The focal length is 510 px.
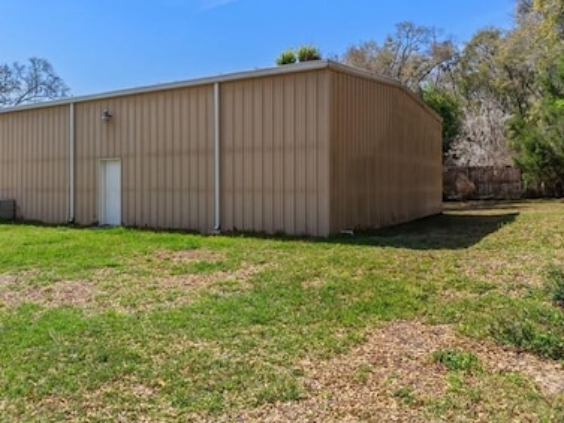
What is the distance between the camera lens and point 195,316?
456cm

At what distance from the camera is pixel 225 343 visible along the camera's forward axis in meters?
3.87

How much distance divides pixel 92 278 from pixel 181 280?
1.16 meters

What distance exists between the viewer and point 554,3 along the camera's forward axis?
9493mm

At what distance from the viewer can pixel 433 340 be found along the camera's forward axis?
4.01m

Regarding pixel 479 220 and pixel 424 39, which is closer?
pixel 479 220

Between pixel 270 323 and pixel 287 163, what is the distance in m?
5.74

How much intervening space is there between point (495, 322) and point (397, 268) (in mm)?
2322

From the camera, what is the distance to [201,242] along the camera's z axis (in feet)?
29.1

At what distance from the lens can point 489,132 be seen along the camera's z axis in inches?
1010

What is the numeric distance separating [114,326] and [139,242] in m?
4.88

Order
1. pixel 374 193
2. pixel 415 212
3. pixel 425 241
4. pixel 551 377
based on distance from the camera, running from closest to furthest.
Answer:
pixel 551 377 → pixel 425 241 → pixel 374 193 → pixel 415 212

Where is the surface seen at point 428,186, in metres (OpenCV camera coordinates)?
(4.50, -0.81, 16.06)

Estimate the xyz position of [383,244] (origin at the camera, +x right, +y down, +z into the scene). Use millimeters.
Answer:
(1676, 535, 8660)

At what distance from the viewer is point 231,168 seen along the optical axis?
1045 centimetres

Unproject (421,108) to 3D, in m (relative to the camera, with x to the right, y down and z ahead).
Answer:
(4.03, -3.04, 15.02)

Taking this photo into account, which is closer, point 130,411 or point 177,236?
point 130,411

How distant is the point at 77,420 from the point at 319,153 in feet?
23.9

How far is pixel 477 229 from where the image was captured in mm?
10983

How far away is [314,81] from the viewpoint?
9393mm

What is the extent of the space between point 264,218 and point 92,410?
7.44 metres

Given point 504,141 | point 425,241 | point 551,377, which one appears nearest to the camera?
point 551,377
